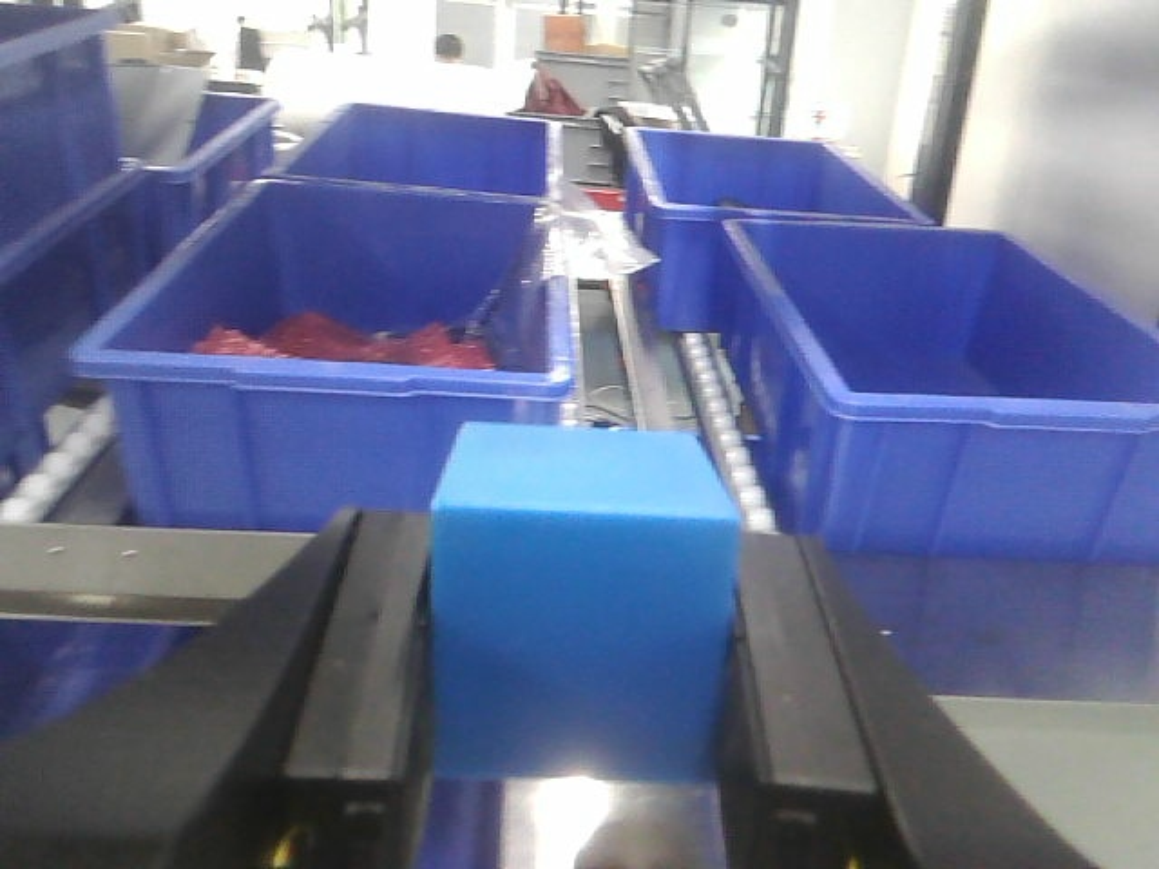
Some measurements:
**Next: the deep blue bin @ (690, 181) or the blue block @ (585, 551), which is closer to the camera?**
The blue block

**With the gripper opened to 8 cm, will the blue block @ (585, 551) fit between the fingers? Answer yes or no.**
Yes

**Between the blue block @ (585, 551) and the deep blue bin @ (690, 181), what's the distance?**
Around 147.2 cm

